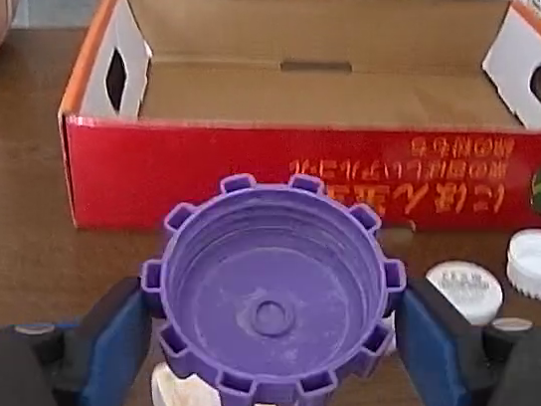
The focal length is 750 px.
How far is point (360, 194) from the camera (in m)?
0.400
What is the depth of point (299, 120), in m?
0.533
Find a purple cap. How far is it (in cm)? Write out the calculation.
Location: (271, 286)
Opposite edges: (146, 295), (393, 295)
Apparent size = 393 - 146 = 247 px
Actual size ~ 4.6 cm
Depth = focal length * actual size / apparent size = 750 * 4.6 / 247 = 14.0 cm
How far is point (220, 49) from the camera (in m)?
0.596
